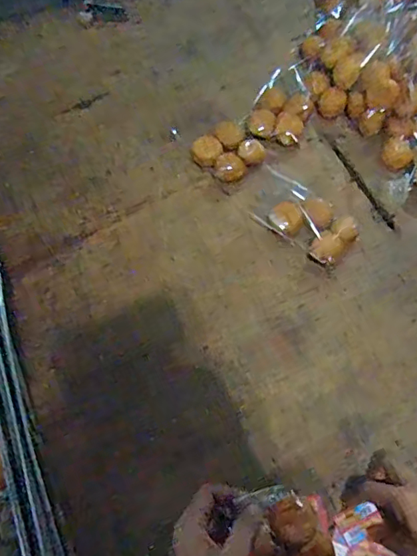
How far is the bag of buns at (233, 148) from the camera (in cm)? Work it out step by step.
Opposite edges: (195, 163), (243, 127)
Physical size ≈ 9.7 cm
Size in pixels = √((243 − 195)² + (163 − 127)²) = 60 px
Focal length ≈ 500 px
Distance from the camera = focal length × physical size ÷ size in pixels = 500 × 9.7 ÷ 60 = 80.8 cm
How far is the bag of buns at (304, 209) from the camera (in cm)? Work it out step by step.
Opposite edges: (267, 169), (358, 227)
Physical size ≈ 16.2 cm
Size in pixels = √((358 − 267)² + (227 − 169)²) = 108 px
Distance from the camera = focal length × physical size ÷ size in pixels = 500 × 16.2 ÷ 108 = 75.0 cm
